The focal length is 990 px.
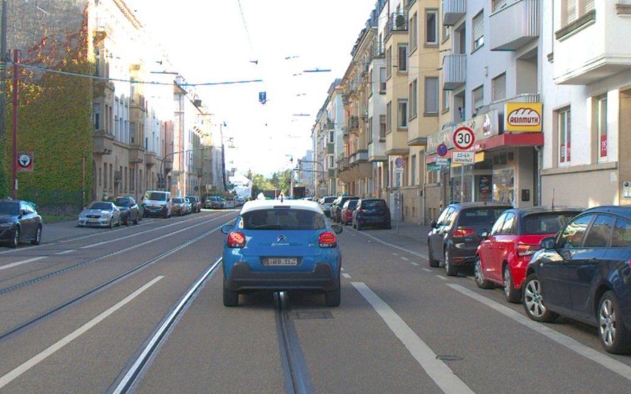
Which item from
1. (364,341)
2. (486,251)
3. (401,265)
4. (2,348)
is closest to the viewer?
(2,348)

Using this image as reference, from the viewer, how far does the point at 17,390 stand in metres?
7.83

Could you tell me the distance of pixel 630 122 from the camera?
22216mm

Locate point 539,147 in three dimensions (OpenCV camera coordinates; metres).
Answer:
(6.53, -1.37, 28.76)

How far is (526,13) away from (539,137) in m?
3.61

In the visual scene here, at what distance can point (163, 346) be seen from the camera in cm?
1035

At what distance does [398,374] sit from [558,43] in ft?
57.5

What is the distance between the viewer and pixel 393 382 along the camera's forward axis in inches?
327

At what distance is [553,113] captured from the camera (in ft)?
91.7

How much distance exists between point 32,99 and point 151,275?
4753 cm

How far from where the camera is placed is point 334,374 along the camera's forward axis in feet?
28.4

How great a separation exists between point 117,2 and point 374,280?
59.0 metres

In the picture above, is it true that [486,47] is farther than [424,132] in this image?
No

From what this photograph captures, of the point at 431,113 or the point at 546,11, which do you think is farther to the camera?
the point at 431,113

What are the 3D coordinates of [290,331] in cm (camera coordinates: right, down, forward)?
(-30, 152, 1168)

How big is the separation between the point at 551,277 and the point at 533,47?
18535 millimetres

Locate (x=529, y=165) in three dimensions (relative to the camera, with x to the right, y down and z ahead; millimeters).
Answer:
(6891, -971, 31840)

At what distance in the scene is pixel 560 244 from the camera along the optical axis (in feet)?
40.6

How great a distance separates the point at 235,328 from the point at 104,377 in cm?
325

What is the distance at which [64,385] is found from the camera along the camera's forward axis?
8.04 m

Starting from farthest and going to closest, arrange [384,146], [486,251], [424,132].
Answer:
1. [384,146]
2. [424,132]
3. [486,251]

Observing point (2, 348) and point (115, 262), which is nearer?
point (2, 348)

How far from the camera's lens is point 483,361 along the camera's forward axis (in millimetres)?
9500
